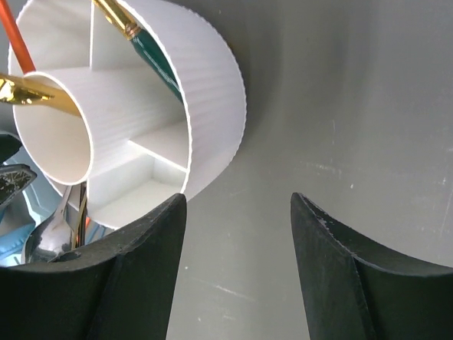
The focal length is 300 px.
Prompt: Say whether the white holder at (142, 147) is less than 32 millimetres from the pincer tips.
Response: No

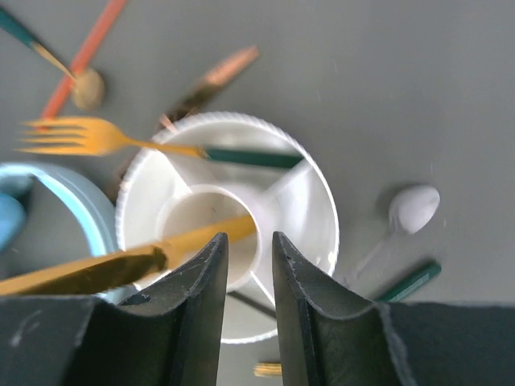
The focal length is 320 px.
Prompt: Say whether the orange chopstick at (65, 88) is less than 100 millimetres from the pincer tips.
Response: No

